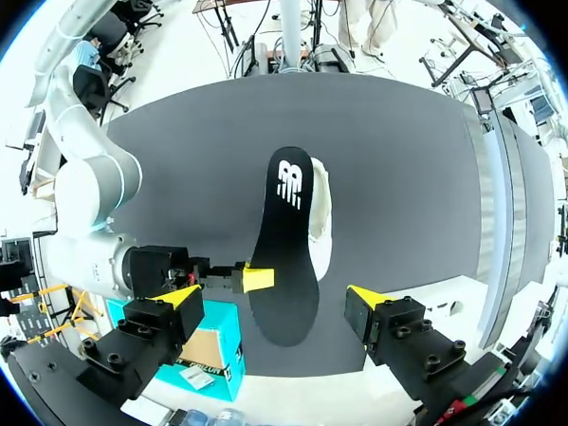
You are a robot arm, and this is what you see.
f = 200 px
Between the shoe seen at [321, 210] and the insole seen at [290, 237], the distance is 21.0 cm.
The camera sees the shoe seen at [321, 210] at a depth of 42.6 cm.
Seen from the camera, of the insole seen at [290, 237] and pixel [321, 213] the further one is pixel [321, 213].
Pixel [413, 281] is at a depth of 48.9 cm.
Checking pixel [148, 139] against pixel [385, 59], the one with less depth is pixel [148, 139].
Pixel [216, 193] lies at a distance from pixel [385, 59] of about 185.8 cm.
Measured from the camera, pixel [216, 193] is 52.5 cm away.
Pixel [362, 83] lies at roughly 50.2 cm from the camera.
